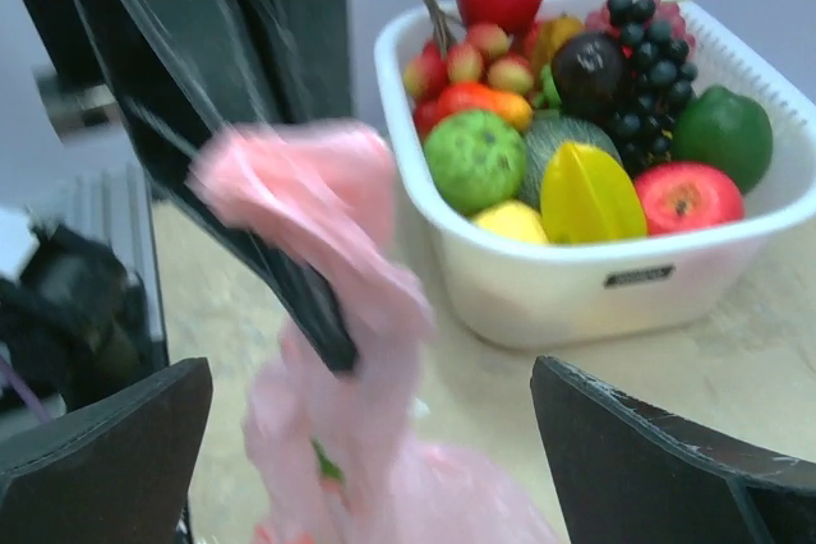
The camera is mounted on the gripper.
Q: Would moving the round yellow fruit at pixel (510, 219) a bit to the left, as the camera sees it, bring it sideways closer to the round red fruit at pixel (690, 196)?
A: no
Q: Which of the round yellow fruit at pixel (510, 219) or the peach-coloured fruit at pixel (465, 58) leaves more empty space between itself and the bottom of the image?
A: the peach-coloured fruit
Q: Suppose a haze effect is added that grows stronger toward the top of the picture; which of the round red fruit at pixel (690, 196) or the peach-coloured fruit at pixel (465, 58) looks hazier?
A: the peach-coloured fruit
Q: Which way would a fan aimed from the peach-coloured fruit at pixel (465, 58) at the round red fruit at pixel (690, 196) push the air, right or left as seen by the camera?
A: right
